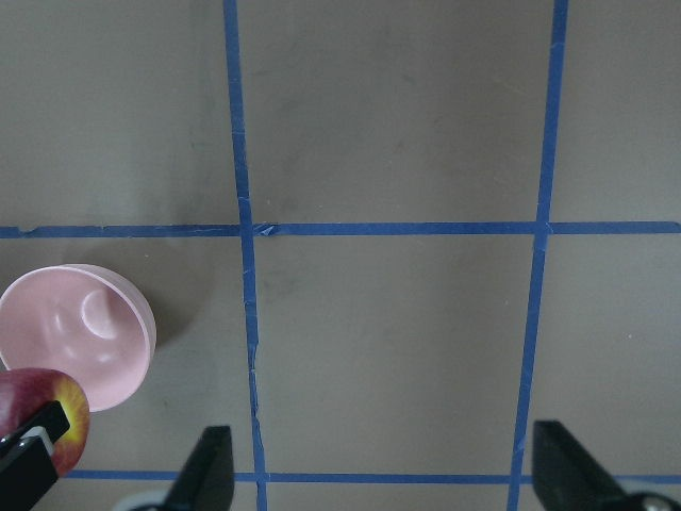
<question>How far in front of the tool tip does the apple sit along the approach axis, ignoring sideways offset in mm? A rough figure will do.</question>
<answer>about 132 mm</answer>
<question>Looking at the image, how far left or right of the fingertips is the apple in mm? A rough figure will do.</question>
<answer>204 mm left</answer>
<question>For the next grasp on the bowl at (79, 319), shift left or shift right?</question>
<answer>left</answer>
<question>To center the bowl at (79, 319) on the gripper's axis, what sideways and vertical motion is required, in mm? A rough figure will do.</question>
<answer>242 mm left; 24 mm down</answer>
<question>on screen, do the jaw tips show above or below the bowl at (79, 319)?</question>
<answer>below</answer>
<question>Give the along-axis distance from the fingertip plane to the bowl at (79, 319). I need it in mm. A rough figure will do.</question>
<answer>about 262 mm</answer>
